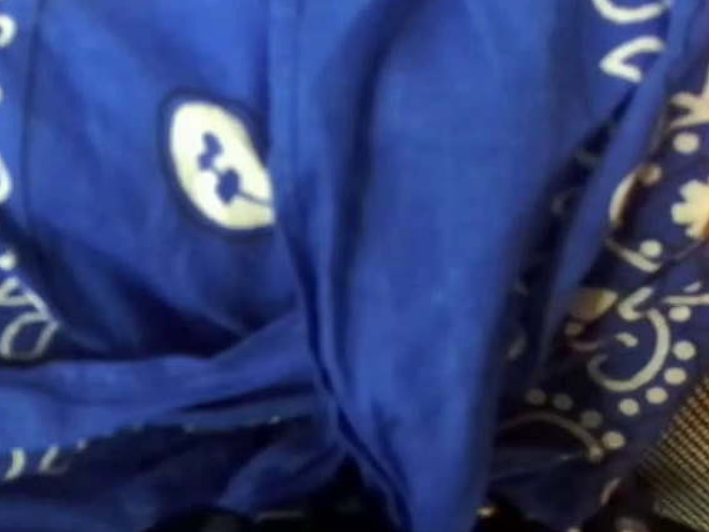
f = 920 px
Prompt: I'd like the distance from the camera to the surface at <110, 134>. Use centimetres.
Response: 10.5 centimetres

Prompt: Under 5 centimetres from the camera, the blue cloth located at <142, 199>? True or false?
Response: false

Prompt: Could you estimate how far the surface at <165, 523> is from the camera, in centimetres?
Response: 11.8 centimetres

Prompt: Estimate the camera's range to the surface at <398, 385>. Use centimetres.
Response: 10.3 centimetres

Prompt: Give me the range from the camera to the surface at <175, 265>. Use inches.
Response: 4.2 inches

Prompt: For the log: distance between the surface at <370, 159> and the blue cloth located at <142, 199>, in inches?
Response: 1.0 inches

